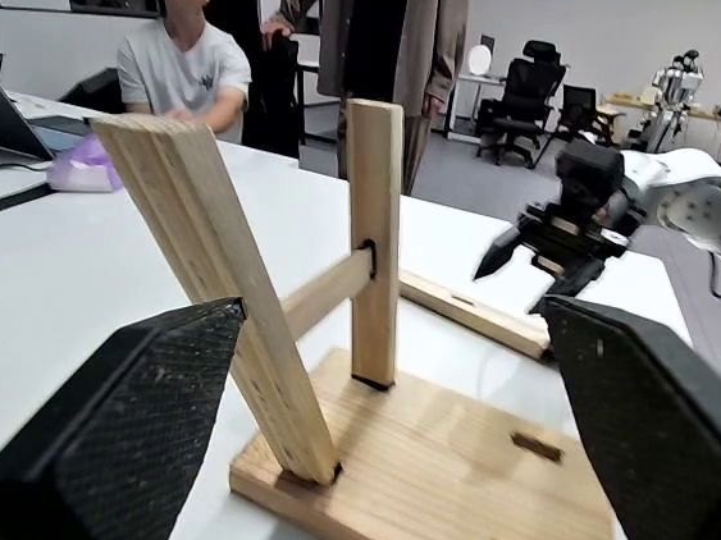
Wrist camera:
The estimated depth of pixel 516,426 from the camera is 28.5cm.
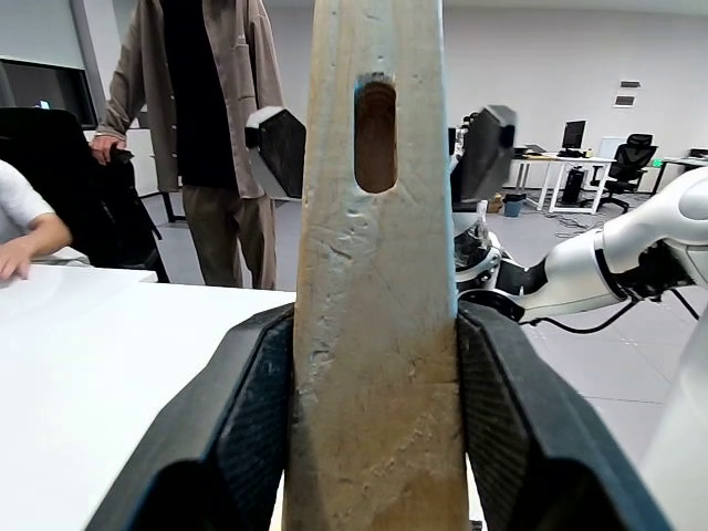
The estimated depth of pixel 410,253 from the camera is 8.3cm.
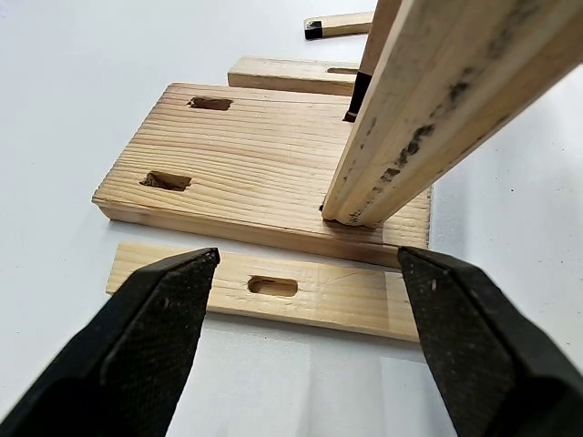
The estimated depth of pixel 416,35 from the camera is 6.3cm.
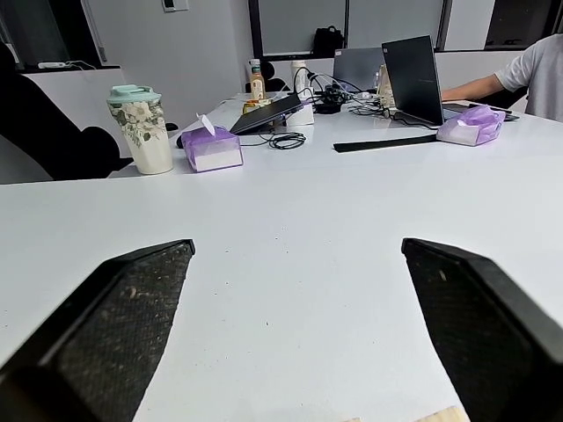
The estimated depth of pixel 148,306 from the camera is 7.1cm.
